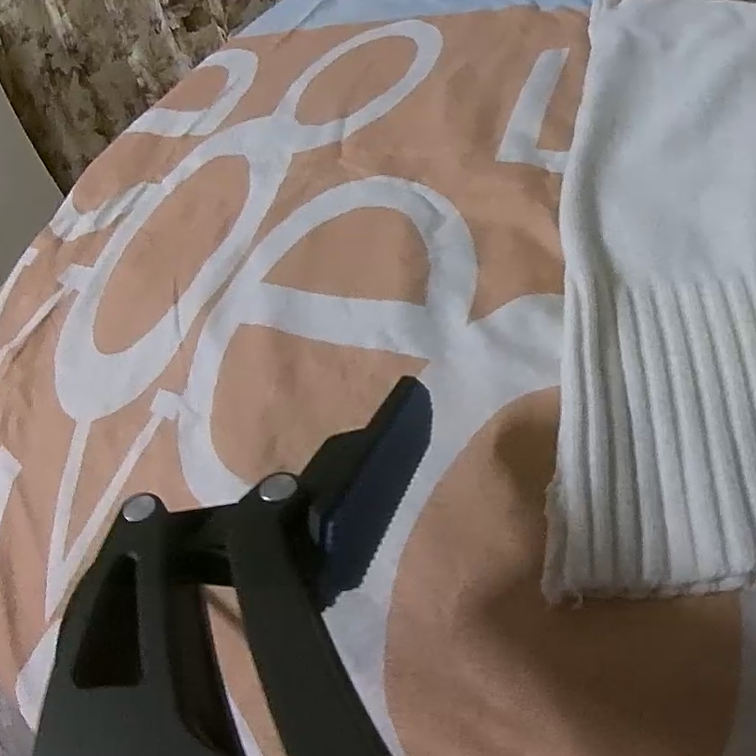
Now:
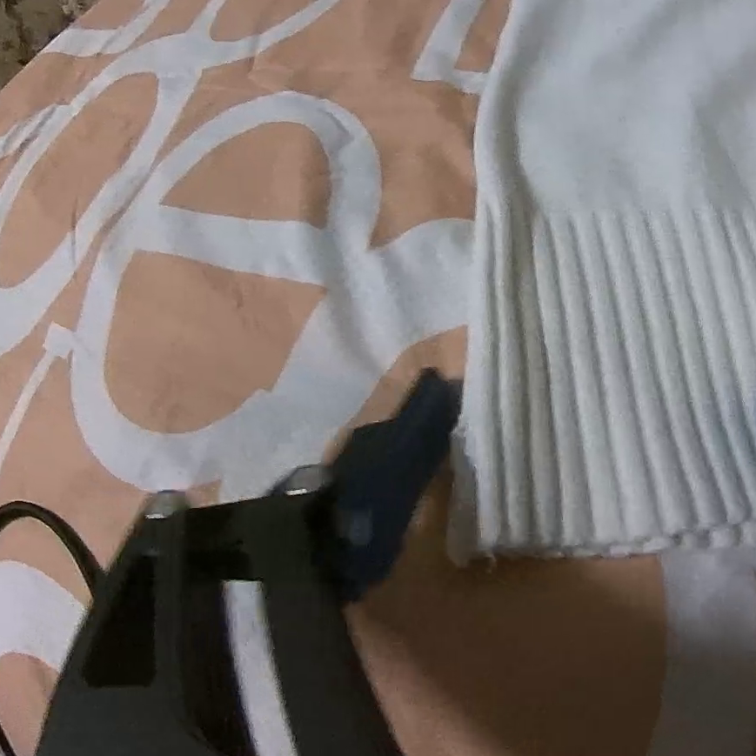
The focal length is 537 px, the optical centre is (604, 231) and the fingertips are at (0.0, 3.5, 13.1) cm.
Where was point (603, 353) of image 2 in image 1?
[681, 411]
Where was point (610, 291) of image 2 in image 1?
[688, 354]
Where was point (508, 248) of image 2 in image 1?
[594, 319]
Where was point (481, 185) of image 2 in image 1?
[568, 261]
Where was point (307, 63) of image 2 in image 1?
[394, 147]
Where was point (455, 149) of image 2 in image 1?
[543, 228]
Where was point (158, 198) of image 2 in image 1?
[259, 276]
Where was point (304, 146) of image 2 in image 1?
[399, 229]
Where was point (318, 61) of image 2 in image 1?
[405, 145]
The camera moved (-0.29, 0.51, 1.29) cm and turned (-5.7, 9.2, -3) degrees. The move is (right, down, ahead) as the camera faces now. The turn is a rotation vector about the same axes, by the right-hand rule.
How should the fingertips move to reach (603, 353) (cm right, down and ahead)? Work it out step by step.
Same point in image 1: (681, 411)
Lens distortion: too large to triangulate
Estimated depth ≈ 12.6 cm
Right of the camera = (x - centre x) · depth / focal length = (603 - 604) · 12.6 / 537 = 0.0 cm
Down from the camera = (y - centre y) · depth / focal length = (353 - 231) · 12.6 / 537 = 2.9 cm
From the fingertips = (right, down, depth) - fingertips = (0.0, 2.9, 12.6) - (0.0, 3.5, 13.1) = (0.0, -0.6, -0.5) cm
Between the fingers? yes
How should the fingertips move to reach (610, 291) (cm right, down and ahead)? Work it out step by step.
Same point in image 1: (688, 354)
Lens distortion: too large to triangulate
Estimated depth ≈ 13.6 cm
Right of the camera = (x - centre x) · depth / focal length = (610 - 604) · 13.6 / 537 = 0.2 cm
Down from the camera = (y - centre y) · depth / focal length = (291 - 231) · 13.6 / 537 = 1.5 cm
From the fingertips = (right, down, depth) - fingertips = (0.2, 1.5, 13.6) - (0.0, 3.5, 13.1) = (0.2, -2.0, 0.5) cm
Between the fingers? maybe
